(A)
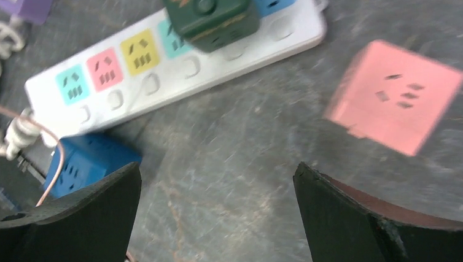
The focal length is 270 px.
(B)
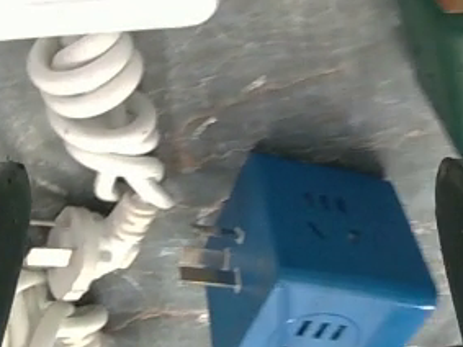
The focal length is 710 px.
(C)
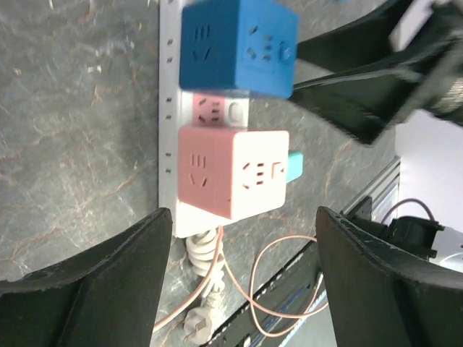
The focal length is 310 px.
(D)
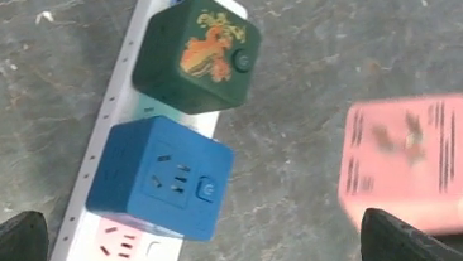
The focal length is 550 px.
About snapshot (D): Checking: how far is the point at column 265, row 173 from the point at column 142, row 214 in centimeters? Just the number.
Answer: 19.0
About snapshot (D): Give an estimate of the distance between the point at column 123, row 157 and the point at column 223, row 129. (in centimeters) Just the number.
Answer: 14.0
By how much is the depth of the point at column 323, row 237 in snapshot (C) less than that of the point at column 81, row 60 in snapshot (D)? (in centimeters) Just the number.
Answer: 24.2
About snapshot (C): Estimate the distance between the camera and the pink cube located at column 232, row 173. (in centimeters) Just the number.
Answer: 20.2
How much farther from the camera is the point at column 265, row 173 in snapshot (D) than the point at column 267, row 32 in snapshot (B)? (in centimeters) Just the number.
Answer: 24.1
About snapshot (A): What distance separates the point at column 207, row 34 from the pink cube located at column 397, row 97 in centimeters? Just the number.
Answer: 13.3
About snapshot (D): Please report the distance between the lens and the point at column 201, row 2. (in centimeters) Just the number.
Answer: 32.7
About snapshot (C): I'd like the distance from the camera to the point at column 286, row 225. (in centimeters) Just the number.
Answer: 42.2
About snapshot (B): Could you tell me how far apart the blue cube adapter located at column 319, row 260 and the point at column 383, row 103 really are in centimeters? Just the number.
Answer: 6.4
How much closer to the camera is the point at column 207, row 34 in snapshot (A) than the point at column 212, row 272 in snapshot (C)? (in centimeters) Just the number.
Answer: 11.4
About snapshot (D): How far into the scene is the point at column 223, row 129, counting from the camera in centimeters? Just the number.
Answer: 44.2
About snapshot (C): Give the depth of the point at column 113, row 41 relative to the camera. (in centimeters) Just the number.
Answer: 22.0
